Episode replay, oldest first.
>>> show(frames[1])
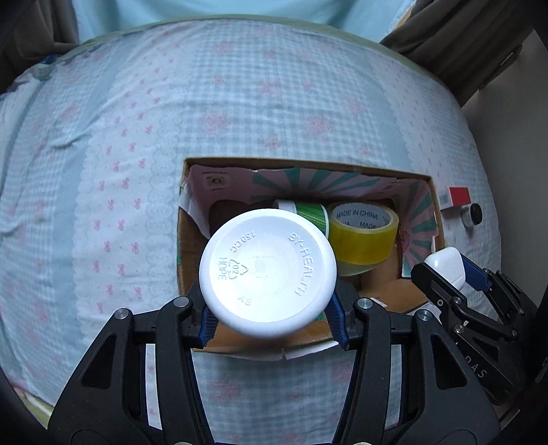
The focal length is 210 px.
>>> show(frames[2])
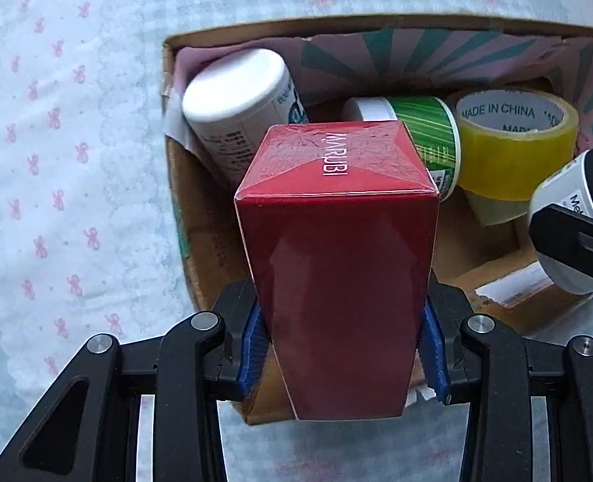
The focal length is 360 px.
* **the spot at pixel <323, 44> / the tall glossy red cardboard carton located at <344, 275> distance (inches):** 5.1
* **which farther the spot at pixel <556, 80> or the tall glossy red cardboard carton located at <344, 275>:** spot at pixel <556, 80>
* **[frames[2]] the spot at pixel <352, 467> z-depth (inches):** 9.9
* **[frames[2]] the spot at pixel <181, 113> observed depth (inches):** 5.8
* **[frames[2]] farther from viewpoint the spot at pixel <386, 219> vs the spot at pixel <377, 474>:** spot at pixel <377, 474>
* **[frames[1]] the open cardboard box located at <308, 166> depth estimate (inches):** 8.3
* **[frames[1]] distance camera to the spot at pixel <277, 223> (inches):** 3.5
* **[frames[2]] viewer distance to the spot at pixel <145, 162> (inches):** 9.2
